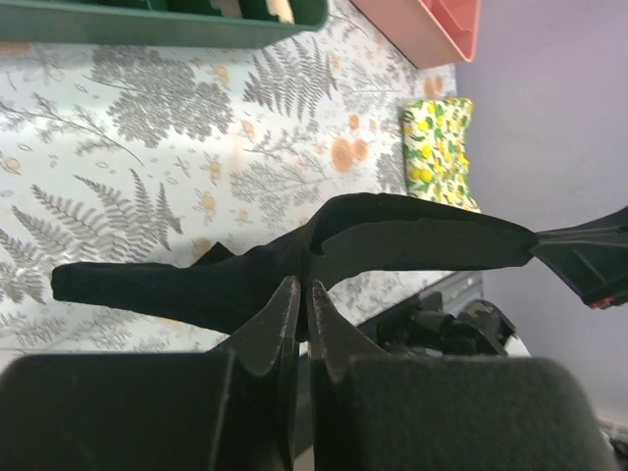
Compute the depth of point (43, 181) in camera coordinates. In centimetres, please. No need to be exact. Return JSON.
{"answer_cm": 28}
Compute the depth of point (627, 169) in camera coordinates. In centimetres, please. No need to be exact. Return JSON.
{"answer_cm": 63}
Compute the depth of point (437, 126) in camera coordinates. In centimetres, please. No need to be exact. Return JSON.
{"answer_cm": 63}
